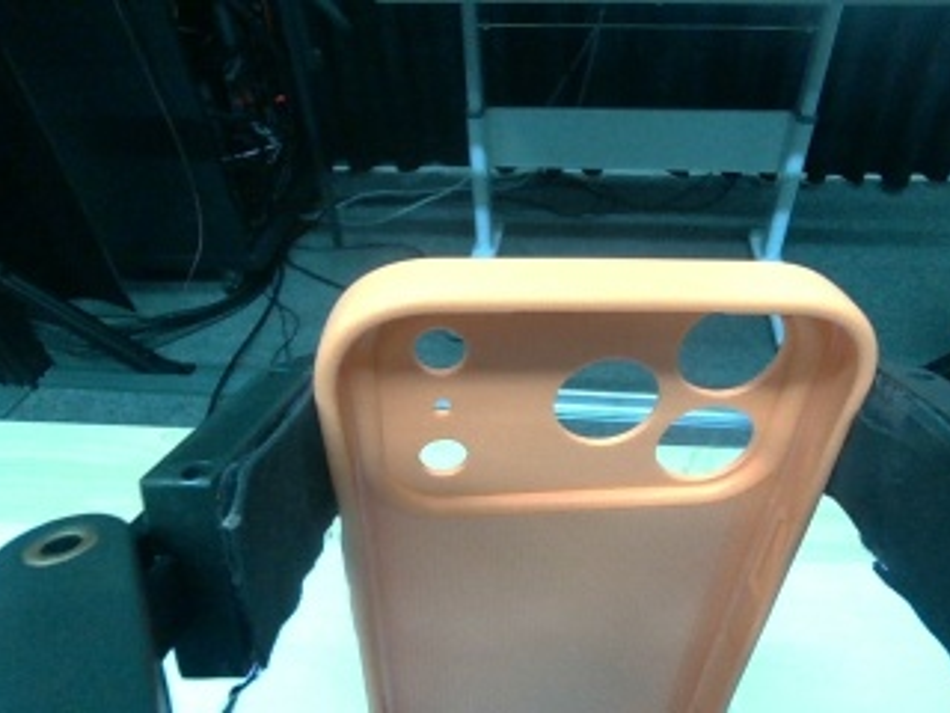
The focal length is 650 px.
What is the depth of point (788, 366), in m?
0.088
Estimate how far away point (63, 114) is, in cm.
115.2
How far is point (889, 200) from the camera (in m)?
1.901
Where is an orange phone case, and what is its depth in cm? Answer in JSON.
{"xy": [568, 571], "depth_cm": 10.1}
